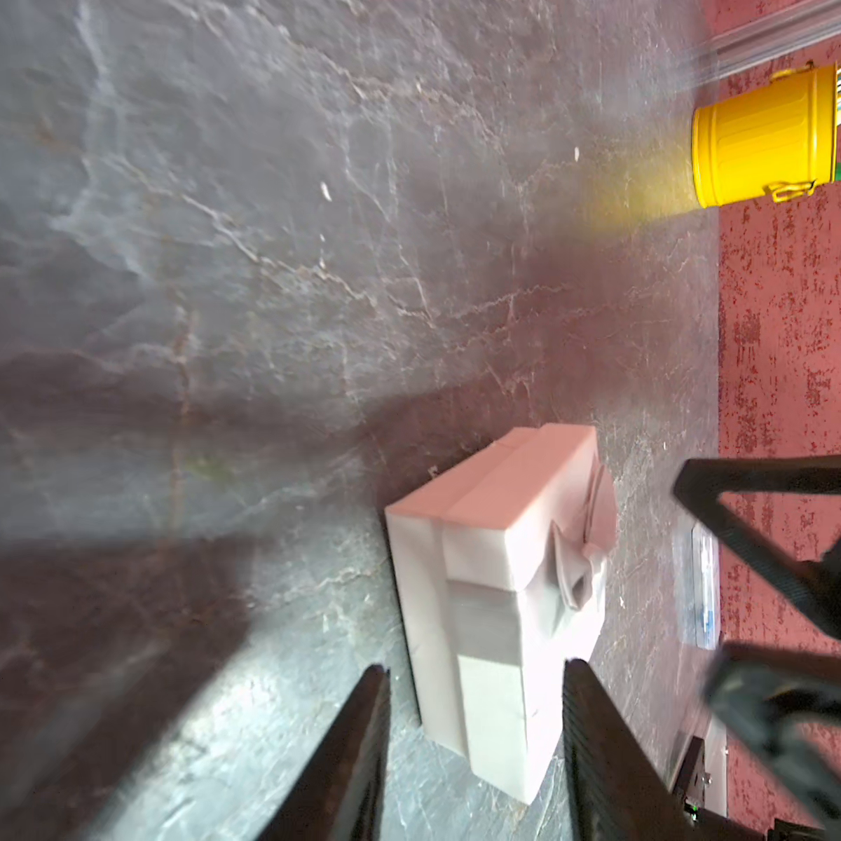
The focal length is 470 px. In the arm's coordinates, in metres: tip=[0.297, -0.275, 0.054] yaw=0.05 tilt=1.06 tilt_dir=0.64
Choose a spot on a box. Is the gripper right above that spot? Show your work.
Box: at (503, 535)
Where the gripper would land: (336, 635)
Gap right in the image: about 0.012 m
Gap up in the image: about 0.025 m
Image right, in the arm's axes = (cos(yaw), sin(yaw)) = (cos(0.05), sin(0.05)) = (0.999, 0.050)
Image up, in the arm's axes = (-sin(yaw), cos(yaw)) = (-0.050, 0.999)
Move = gap right * image right + gap up * image up = 0.012 * (0.999, 0.050) + 0.025 * (-0.050, 0.999) = (0.011, 0.026) m
Target = tip + move = (0.297, -0.275) + (0.011, 0.026) = (0.308, -0.249) m
Length of the move = sqrt(0.011^2 + 0.026^2) = 0.028 m
Lined up (within 0.02 m)? 0.028 >= 0.02, so no
